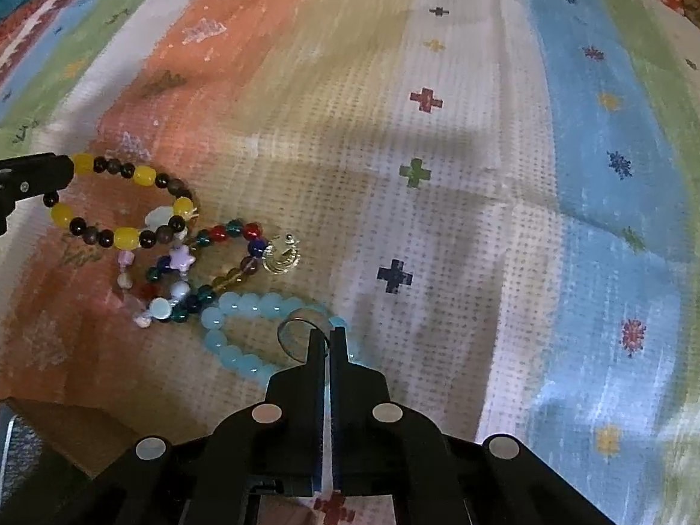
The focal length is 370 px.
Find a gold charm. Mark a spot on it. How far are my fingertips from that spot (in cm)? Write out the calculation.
Where the fingertips would meet: pixel (335, 355), depth ≈ 12.9 cm
Gold charm: pixel (280, 254), depth ≈ 18.4 cm
Forward = object depth - fingertip depth = 18.4 - 12.9 = 5.5 cm
Right of the fingertips ≈ -2.7 cm
Down from the fingertips ≈ -3.6 cm
Total distance = √(forward² + right² + down²) = √(5.5² + (-2.7)² + (-3.6)²) = 7.1 cm
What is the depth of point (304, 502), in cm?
14.4
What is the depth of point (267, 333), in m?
0.171
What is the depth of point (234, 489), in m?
0.055
